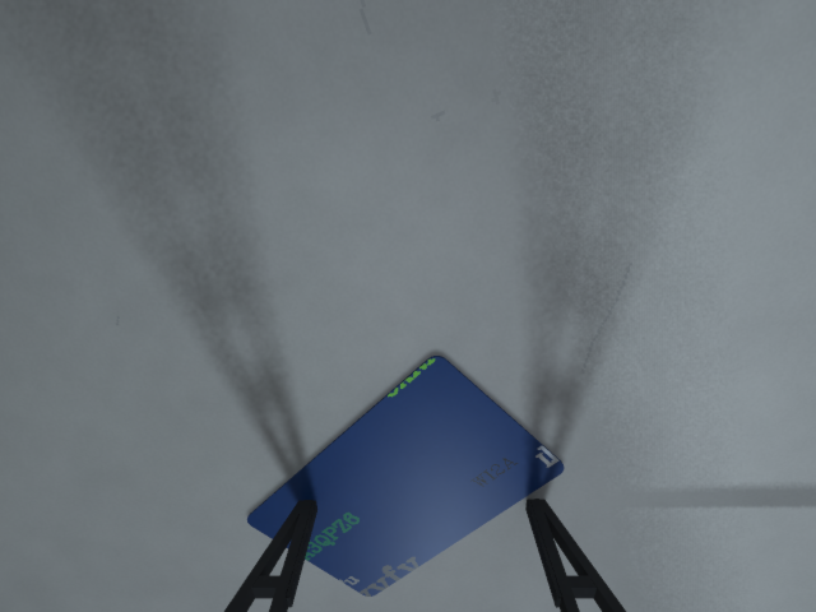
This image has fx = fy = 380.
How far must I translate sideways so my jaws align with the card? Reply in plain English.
I need to move sideways to line up with the card, and the move is 0.3 centimeters to the left.
